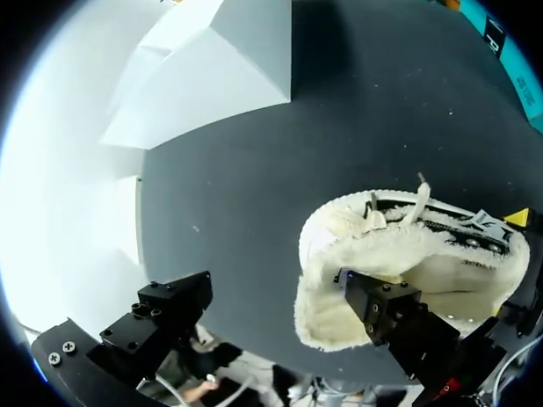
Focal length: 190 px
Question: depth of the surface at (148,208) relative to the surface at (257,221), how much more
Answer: approximately 149 mm

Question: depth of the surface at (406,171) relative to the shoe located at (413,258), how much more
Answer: approximately 54 mm

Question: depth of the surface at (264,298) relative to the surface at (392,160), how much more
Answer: approximately 69 mm

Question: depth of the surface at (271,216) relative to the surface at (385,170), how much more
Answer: approximately 58 mm

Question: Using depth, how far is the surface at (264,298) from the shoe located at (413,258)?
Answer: approximately 187 mm

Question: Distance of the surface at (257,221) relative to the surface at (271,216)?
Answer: approximately 20 mm

